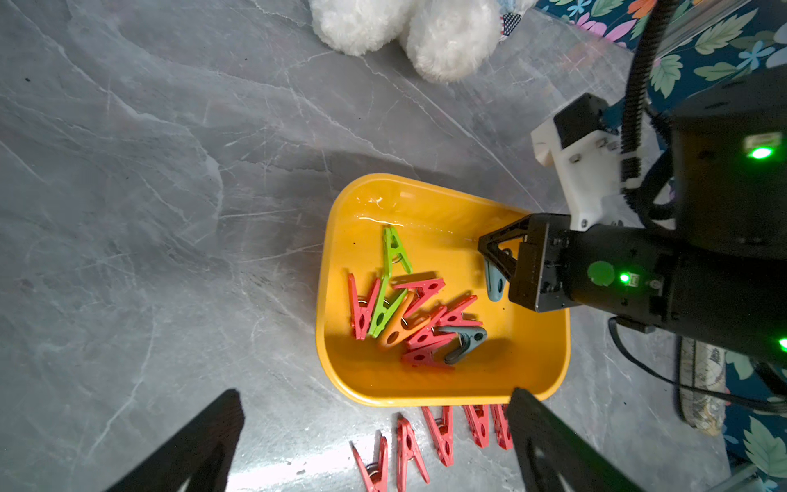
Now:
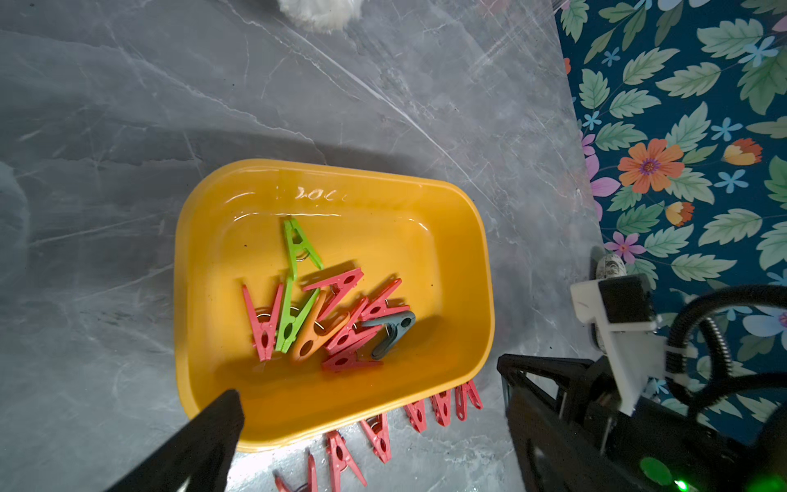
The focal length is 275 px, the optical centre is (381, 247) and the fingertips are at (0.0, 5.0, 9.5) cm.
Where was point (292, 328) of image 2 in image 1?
[383, 318]
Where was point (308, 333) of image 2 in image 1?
[395, 325]
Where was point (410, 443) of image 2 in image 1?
[471, 457]
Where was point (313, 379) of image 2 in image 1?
[394, 367]
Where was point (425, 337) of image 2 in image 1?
[494, 357]
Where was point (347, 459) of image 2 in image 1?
[415, 450]
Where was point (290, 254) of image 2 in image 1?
[387, 256]
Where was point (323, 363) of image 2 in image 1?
[403, 354]
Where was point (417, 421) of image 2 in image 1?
[480, 435]
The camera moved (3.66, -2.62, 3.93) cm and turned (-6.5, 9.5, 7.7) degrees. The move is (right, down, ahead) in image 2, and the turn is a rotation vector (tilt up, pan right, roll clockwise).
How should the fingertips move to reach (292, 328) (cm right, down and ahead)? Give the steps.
Match in image 1: (383, 318)
Lens distortion: small
Without the rotation = (383, 318) rotated by (6.5, -9.5, -7.7) degrees = (345, 288)
Shift in x = 345 − 292 = 53 px
Pixels from centre = 345 − 381 = -36 px
Depth = (focal length × move right − pixels from centre × move ahead) / shift = (275 × 3.66 − (-36) × 3.93) / 53 = (1006.5 − (-141.48)) / 53 = 1147.98 / 53 = 21.7 cm
Right of the camera ≈ -7.0 cm
Down from the camera ≈ 6.0 cm
From the fingertips = (right, down, depth) − fingertips = (-7.0, 6.0, 21.7) − (0.0, 5.0, 9.5) = (-7.0, 1.0, 12.2) cm
Between the fingers? no
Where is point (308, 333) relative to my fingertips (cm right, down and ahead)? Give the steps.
Match in image 1: (395, 325)
Lens distortion: small
Without the rotation = (395, 325) rotated by (6.5, -9.5, -7.7) degrees = (358, 293)
Shift in x = 358 − 308 = 50 px
Pixels from centre = 358 − 381 = -23 px
Depth = (focal length × move right − pixels from centre × move ahead) / shift = (275 × 3.66 − (-23) × 3.93) / 50 = (1006.5 − (-90.39)) / 50 = 1096.89 / 50 = 21.9 cm
Right of the camera ≈ -5.8 cm
Down from the camera ≈ 6.5 cm
From the fingertips = (right, down, depth) − fingertips = (-5.8, 6.5, 21.9) − (0.0, 5.0, 9.5) = (-5.8, 1.5, 12.4) cm
Between the fingers? no
